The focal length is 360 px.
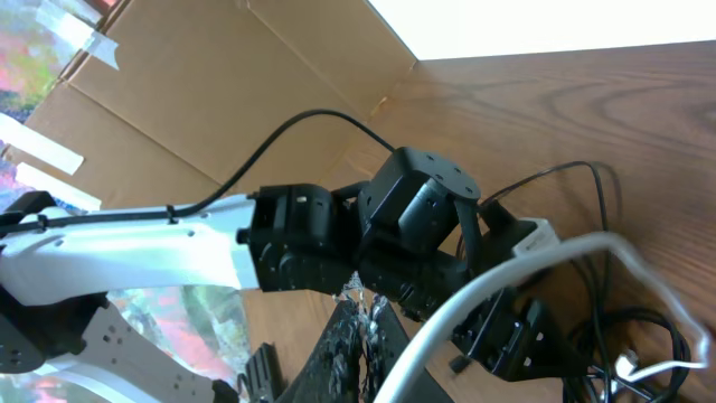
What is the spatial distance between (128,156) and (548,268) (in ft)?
2.921

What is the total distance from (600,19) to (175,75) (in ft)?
2.682

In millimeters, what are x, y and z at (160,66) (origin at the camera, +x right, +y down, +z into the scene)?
(-437, -300, 810)

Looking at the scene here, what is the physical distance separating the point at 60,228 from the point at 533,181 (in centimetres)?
50.1

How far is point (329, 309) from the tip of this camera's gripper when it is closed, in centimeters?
57.5

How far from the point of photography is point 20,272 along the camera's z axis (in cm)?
24.0

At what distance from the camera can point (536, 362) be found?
0.275m

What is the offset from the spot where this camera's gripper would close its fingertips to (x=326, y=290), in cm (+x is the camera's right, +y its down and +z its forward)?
(-2.1, 3.1, 17.0)

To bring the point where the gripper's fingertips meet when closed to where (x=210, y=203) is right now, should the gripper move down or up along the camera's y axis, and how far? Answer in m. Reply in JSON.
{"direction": "up", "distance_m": 0.032}

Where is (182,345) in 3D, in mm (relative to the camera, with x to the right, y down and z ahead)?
(-502, 425, 1053)

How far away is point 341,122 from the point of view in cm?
99.1

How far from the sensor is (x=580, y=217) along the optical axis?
1.333 feet

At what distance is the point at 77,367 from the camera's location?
0.317m

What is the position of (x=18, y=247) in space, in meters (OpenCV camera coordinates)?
(-0.222, 0.032, 0.237)

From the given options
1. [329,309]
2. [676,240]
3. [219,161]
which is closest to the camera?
[676,240]

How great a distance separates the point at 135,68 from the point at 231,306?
67.5cm

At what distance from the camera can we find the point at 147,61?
2.621 ft

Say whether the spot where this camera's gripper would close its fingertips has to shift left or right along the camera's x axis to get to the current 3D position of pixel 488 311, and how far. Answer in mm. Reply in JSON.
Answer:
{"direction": "right", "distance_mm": 100}

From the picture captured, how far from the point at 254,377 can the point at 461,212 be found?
57.7 cm

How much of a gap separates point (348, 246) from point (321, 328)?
1.335ft

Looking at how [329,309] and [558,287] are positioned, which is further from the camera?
[329,309]

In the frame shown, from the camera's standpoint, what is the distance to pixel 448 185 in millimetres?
248

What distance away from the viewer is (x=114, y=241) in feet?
0.797

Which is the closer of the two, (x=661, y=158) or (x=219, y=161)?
(x=661, y=158)

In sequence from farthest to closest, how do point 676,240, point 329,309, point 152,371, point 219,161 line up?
point 219,161 > point 329,309 > point 152,371 > point 676,240

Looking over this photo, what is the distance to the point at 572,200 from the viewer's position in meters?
0.425
